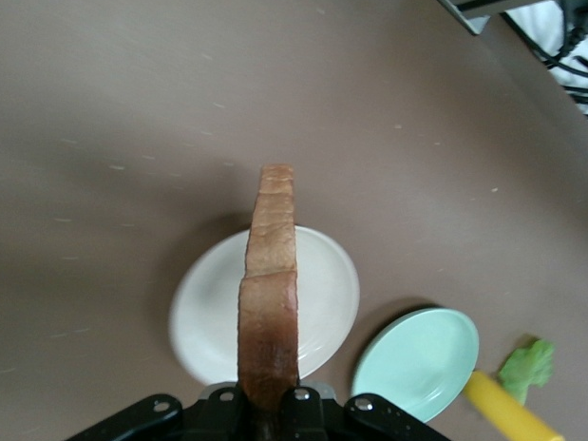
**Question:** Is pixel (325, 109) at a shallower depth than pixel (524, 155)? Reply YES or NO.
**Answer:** YES

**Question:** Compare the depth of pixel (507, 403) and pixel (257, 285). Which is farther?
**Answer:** Pixel (507, 403)

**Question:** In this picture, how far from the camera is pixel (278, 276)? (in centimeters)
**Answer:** 12.3 cm

